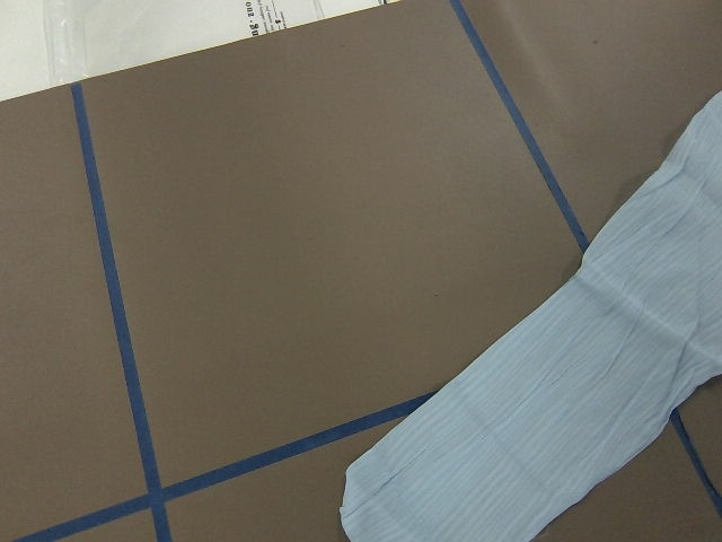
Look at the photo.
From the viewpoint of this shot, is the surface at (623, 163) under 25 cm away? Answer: no
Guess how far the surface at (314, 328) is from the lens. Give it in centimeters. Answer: 44.0
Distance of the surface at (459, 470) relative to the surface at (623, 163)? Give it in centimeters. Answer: 32.6
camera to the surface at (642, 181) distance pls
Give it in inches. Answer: 19.5
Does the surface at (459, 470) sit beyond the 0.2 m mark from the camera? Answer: yes
